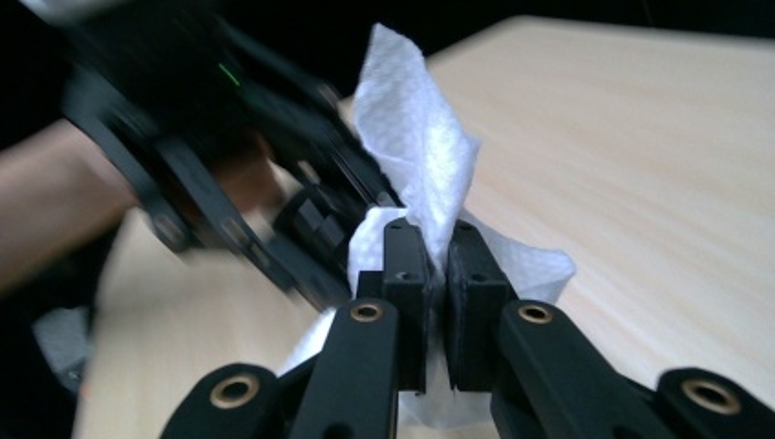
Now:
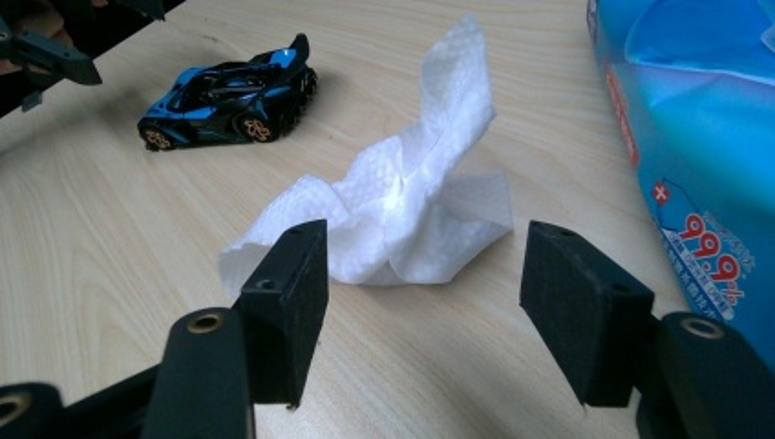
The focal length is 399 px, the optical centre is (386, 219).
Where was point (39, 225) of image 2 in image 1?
[159, 406]
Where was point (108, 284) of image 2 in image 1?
out of view
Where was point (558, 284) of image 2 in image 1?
on the gripper
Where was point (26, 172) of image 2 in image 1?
[160, 299]
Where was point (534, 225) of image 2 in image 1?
on the gripper
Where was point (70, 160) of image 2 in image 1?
[205, 303]
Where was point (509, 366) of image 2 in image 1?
out of view
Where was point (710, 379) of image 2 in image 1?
on the gripper
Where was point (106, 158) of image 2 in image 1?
[244, 322]
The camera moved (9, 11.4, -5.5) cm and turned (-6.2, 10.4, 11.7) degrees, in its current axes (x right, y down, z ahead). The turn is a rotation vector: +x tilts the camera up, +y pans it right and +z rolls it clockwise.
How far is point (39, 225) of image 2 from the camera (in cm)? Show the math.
In image 1: (159, 406)
Lens distortion: small
With the camera's turn undone = (159, 406) rotated by (6.2, -10.4, -11.7) degrees = (111, 426)
Disparity in y = 426 − 225 = 201 px
Pixels from centre = 426 − 219 = 207 px
Depth = (focal length × move down − pixels from centre × move ahead) / disparity = (399 × 11.4 − 207 × (-5.5)) / 201 = (4548.6 − (-1138.5)) / 201 = 5687.1 / 201 = 28.3 cm
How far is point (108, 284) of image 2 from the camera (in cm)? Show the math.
In image 1: out of view, so can't triangulate
Depth by eye ≈ 21.5 cm
